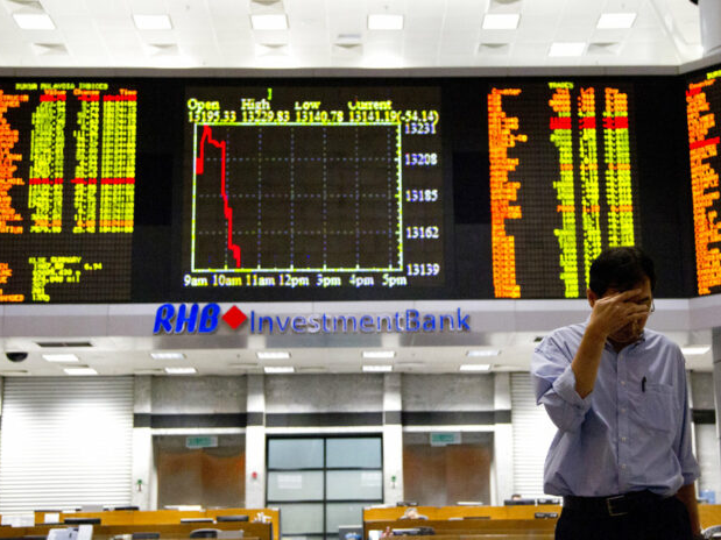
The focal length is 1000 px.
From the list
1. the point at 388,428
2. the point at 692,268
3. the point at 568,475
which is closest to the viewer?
the point at 568,475

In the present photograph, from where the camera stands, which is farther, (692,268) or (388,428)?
(388,428)

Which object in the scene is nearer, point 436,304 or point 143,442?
point 436,304

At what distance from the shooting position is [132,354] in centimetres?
1486

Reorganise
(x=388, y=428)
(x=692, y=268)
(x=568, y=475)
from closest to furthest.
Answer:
1. (x=568, y=475)
2. (x=692, y=268)
3. (x=388, y=428)

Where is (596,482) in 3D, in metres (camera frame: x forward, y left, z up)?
(2.39, -0.57, -0.51)

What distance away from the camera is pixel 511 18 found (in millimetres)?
12838

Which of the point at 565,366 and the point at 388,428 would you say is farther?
the point at 388,428

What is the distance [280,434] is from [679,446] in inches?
622

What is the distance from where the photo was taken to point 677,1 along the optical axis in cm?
1256

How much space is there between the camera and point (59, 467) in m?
18.0

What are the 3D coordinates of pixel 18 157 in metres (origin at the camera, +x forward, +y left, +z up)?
(11.07, 3.79, 1.24)

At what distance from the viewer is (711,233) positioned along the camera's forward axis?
1043cm

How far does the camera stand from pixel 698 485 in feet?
58.6

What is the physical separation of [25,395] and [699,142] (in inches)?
505

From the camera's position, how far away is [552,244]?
10751 mm

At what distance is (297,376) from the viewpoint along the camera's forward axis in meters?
18.1

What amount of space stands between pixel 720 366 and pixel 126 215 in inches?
268

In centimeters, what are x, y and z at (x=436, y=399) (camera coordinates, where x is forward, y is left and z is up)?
(1817, -138, -237)

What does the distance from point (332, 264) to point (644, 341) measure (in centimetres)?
847

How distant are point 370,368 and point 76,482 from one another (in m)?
5.75

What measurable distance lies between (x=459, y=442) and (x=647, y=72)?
8909 mm

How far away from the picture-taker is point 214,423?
18077 mm
